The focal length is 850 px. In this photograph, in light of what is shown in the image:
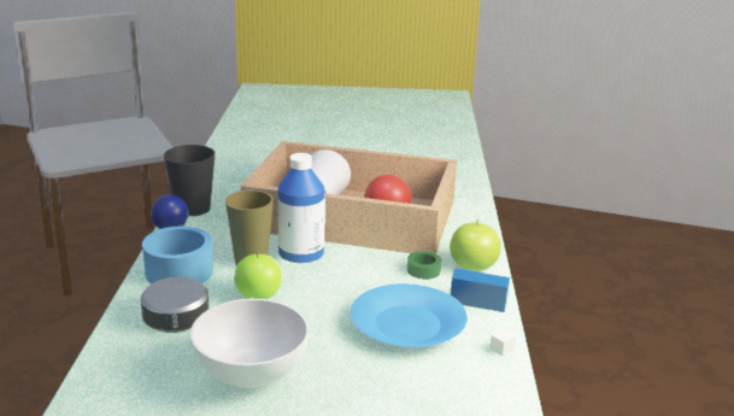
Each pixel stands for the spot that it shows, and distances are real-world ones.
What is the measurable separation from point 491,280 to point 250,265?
1.024 ft

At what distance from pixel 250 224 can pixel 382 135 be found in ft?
1.969

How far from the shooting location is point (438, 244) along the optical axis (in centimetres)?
126.4

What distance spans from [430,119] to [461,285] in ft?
2.408

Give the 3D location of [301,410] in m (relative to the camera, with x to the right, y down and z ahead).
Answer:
(-0.070, 0.219, 0.921)

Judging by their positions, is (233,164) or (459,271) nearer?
(459,271)

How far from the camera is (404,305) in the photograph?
1.113 meters

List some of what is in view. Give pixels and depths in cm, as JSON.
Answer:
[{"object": "cup", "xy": [192, 176], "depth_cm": 130.1}, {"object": "bottle", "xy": [300, 212], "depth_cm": 118.0}, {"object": "ball", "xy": [169, 212], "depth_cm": 125.6}]

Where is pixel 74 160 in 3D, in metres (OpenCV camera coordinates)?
(-0.952, -0.152, 2.711)

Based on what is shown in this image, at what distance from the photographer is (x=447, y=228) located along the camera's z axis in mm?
1330

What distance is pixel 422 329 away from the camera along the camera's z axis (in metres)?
1.064

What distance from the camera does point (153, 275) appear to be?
113.7 centimetres

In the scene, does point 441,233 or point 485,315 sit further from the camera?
point 441,233

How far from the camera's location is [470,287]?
1111 mm

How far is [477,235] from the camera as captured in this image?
3.857 ft

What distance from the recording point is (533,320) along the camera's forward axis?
9.180ft

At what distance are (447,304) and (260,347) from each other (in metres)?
0.251

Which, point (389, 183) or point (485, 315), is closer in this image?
point (485, 315)
